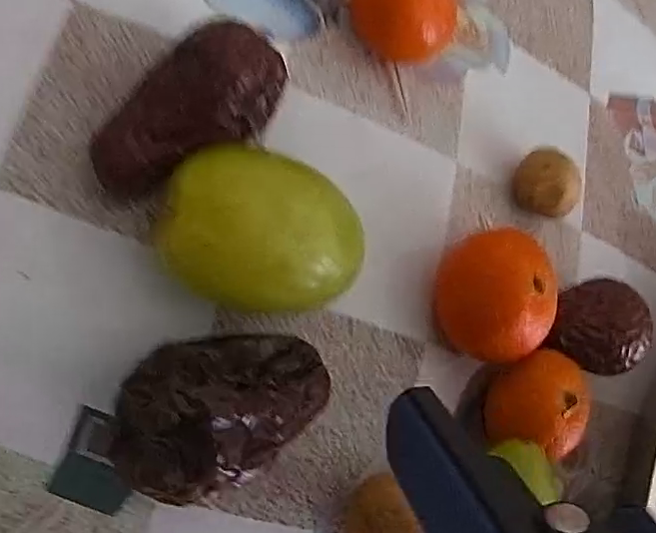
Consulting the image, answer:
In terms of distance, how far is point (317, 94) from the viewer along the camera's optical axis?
7.52 inches

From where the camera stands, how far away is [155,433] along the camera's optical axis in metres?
0.124

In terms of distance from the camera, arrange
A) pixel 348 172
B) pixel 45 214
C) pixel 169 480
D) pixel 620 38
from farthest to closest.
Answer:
pixel 620 38 > pixel 348 172 > pixel 45 214 > pixel 169 480

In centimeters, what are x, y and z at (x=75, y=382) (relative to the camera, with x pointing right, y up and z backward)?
(-6.3, -3.1, -14.4)

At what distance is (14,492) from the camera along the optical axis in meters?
0.133

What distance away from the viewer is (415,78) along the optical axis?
0.210 m

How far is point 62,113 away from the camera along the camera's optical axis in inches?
6.02

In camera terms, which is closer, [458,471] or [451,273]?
[458,471]

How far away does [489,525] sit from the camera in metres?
0.079

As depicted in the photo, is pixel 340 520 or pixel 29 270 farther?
pixel 340 520

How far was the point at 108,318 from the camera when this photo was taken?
5.94 inches

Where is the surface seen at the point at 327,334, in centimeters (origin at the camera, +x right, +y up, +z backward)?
(0.0, -2.0, -17.9)

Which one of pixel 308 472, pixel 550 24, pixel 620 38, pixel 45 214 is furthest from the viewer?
pixel 620 38

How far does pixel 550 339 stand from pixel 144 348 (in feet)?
0.442

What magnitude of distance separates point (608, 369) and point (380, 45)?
0.448ft

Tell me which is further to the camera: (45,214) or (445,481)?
(45,214)

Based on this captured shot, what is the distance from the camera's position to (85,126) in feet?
0.509

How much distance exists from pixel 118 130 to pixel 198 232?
36 mm

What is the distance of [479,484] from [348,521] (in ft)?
0.289

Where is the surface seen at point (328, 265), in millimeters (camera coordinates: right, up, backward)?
(0, 0, -146)

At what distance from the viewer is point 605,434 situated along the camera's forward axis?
9.11 inches

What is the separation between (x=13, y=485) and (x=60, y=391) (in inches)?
1.10

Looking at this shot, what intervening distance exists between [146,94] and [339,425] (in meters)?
0.107
